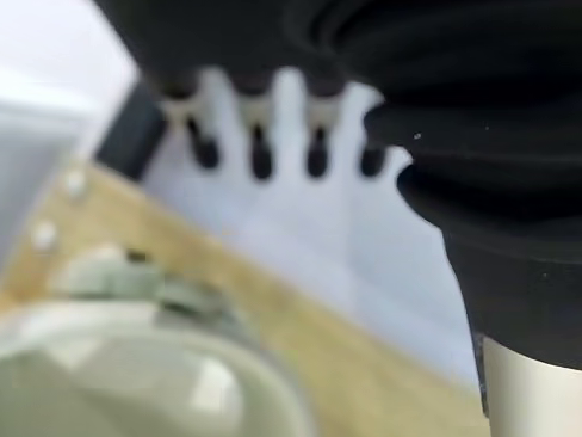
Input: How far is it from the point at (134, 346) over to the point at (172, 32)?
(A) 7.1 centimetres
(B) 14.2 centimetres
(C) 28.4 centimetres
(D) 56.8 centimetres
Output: B
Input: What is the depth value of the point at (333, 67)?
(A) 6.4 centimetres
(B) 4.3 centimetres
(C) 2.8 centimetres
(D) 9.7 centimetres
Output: D
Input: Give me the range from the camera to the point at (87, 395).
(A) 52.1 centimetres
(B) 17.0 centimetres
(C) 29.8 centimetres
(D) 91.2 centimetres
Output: B
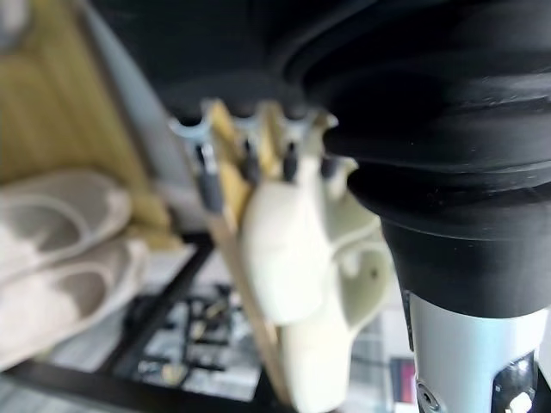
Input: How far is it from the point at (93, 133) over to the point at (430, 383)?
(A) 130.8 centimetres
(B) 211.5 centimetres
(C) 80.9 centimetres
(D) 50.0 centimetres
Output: D
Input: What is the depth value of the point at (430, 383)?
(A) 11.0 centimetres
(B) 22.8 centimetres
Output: A
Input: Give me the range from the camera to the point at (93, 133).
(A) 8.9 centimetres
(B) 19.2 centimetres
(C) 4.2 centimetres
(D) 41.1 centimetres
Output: D
